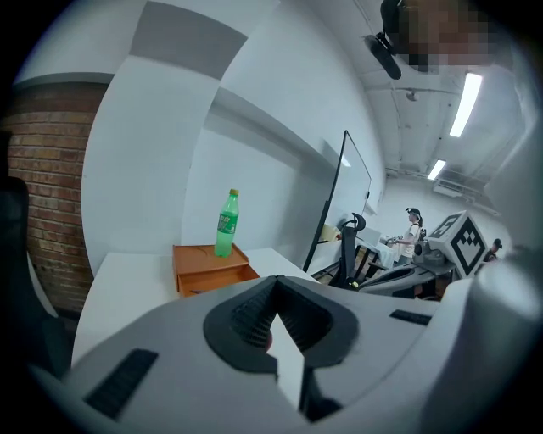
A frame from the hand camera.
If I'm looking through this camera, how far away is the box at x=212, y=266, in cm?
35.4 centimeters
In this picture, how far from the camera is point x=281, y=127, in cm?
63.7 centimeters
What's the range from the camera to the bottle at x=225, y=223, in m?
0.390 meters
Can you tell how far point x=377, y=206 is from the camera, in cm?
339.4 centimeters
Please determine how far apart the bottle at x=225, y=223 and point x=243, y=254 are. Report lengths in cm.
14.8 centimeters
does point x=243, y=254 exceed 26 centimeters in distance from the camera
Yep
